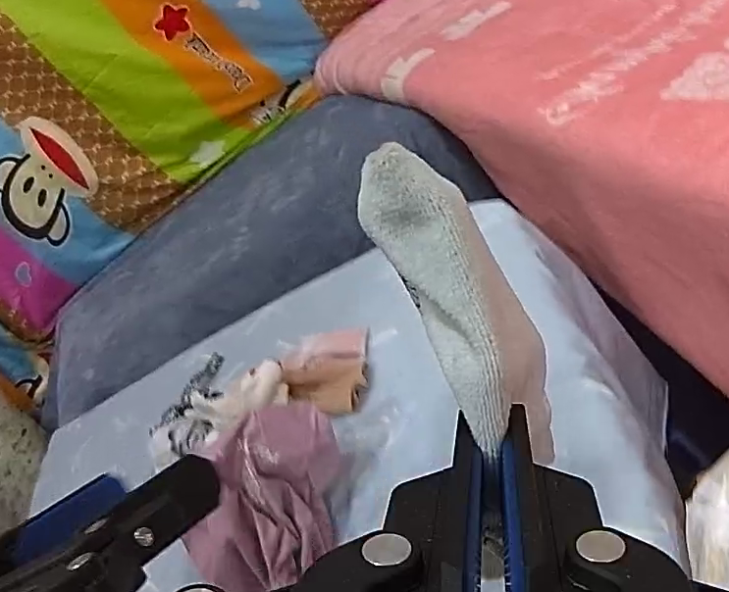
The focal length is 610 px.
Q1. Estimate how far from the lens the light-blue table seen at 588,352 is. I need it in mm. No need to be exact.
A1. about 382 millimetres

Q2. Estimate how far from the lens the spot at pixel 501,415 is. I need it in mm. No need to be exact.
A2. about 114 millimetres

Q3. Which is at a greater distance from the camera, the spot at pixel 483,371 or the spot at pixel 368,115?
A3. the spot at pixel 368,115

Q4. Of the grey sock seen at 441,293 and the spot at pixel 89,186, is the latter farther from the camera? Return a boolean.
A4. true

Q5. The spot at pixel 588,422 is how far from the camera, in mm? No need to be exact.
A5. about 339 millimetres

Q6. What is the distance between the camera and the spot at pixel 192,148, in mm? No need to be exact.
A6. about 1074 millimetres

